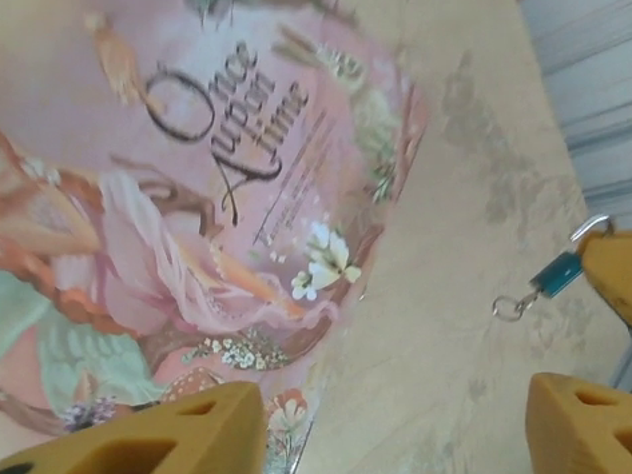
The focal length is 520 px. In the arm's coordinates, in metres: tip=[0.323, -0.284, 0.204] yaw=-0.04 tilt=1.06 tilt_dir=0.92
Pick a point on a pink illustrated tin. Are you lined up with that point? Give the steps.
Pink illustrated tin: at (165, 158)
Where the gripper would land if lowered vertically: (149, 394)
Offset right in the picture ~ -0.007 m, after correcting for the viewing angle (in raw pixels, the point is right of the landing spot)
Offset up in the picture ~ 0.080 m
Picture right, in the arm's axes = (cos(yaw), sin(yaw)) = (cos(-0.04), sin(-0.04)) = (0.999, -0.040)
Picture up, in the arm's axes = (-sin(yaw), cos(yaw)) = (0.040, 0.999)
Move = offset right * picture right + offset up * picture up = -0.007 * (0.999, -0.040) + 0.080 * (0.040, 0.999) = (-0.004, 0.080) m
Target = tip + move = (0.323, -0.284) + (-0.004, 0.080) = (0.319, -0.204) m
Length of the move = sqrt((-0.004)**2 + 0.080**2) = 0.080 m
Lined up (within 0.02 m)? 0.080 >= 0.02, so no
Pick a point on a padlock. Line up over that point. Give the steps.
Padlock: at (556, 275)
Where the gripper would land if lowered vertically: (149, 394)
Offset right in the picture ~ 0.171 m
Offset up in the picture ~ 0.059 m
Picture right, in the arm's axes = (cos(yaw), sin(yaw)) = (cos(-0.04), sin(-0.04)) = (0.999, -0.040)
Picture up, in the arm's axes = (-sin(yaw), cos(yaw)) = (0.040, 0.999)
Move = offset right * picture right + offset up * picture up = 0.171 * (0.999, -0.040) + 0.059 * (0.040, 0.999) = (0.173, 0.052) m
Target = tip + move = (0.323, -0.284) + (0.173, 0.052) = (0.496, -0.232) m
Length of the move = sqrt(0.173**2 + 0.052**2) = 0.181 m
Already lined up (within 0.02 m)? 0.181 >= 0.02, so no
